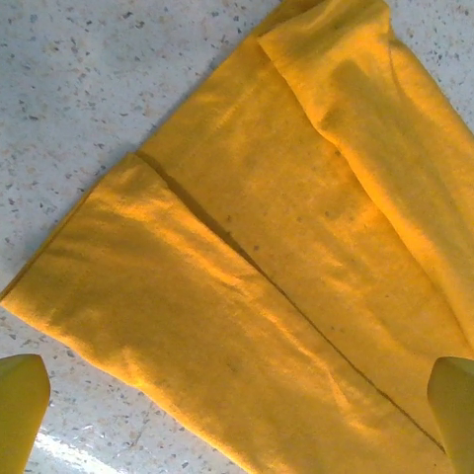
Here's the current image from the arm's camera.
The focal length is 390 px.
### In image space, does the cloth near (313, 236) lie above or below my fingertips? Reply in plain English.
In the photo, the cloth near (313, 236) is above the fingertips.

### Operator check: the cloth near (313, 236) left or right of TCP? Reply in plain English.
Right!

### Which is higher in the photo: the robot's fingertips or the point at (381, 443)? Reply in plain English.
In the photo, the robot's fingertips appear higher than the point at (381, 443).

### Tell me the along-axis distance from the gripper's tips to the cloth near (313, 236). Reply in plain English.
12.1 centimetres in the pointing direction.

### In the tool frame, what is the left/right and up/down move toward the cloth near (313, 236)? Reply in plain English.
The gripper should go 4.2 centimetres right and 2.3 centimetres down.

